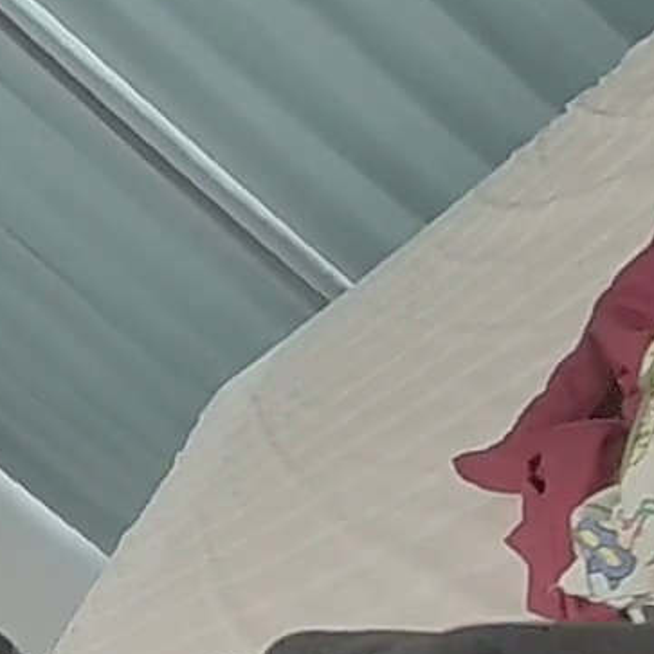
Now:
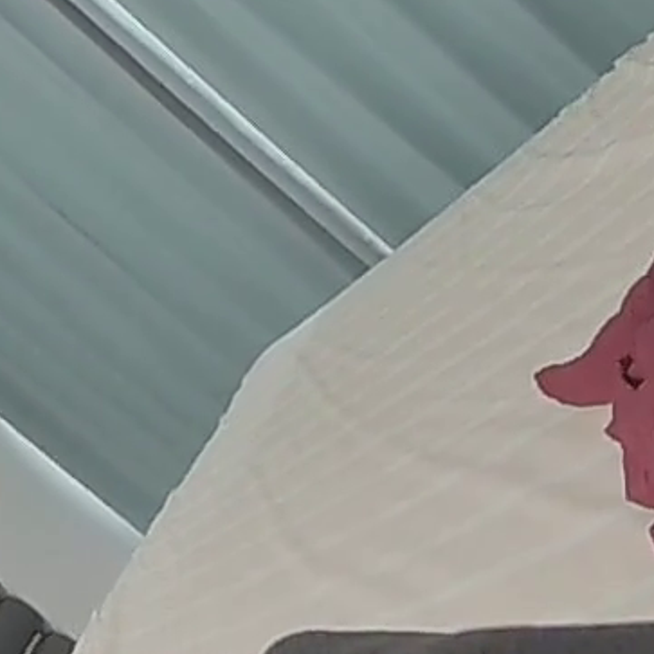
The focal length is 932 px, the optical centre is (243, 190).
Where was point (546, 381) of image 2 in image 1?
[464, 467]
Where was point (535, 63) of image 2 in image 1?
[492, 99]
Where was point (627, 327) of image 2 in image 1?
[539, 424]
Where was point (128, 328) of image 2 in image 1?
[92, 357]
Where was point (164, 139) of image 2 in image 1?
[123, 171]
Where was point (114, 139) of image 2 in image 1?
[73, 170]
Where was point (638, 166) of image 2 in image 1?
[577, 226]
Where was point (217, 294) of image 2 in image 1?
[178, 324]
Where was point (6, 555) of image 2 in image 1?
out of view
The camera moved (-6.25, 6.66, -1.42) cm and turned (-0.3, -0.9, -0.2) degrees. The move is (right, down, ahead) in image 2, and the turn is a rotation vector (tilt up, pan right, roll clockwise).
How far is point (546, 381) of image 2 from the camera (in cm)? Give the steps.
In image 1: (464, 467)
Lens distortion: too large to triangulate
Estimated depth ~ 77.0 cm
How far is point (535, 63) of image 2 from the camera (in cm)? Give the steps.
In image 1: (492, 99)
Lens distortion: too large to triangulate
Estimated depth ~ 181.5 cm
